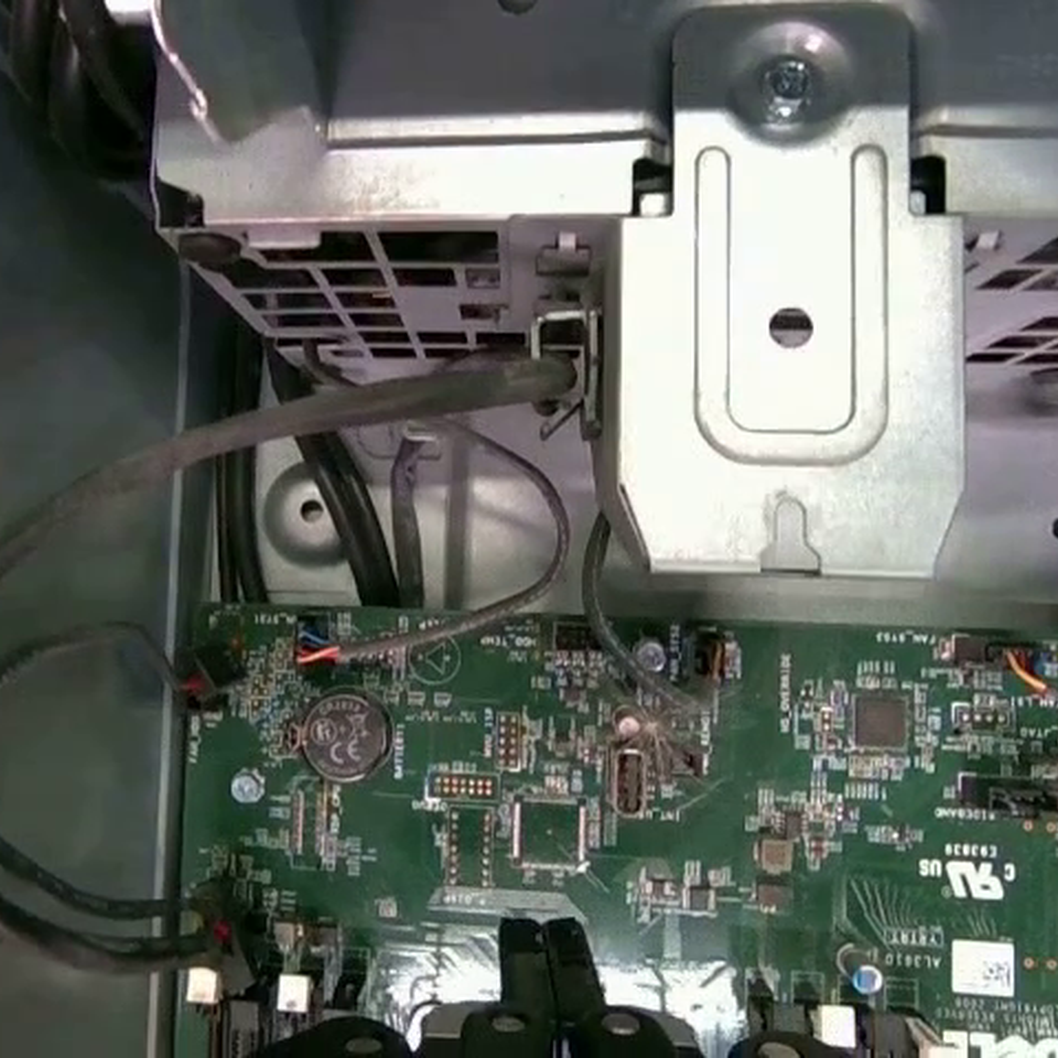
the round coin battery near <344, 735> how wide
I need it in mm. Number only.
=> 21
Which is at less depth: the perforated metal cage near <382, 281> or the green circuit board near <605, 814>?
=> perforated metal cage
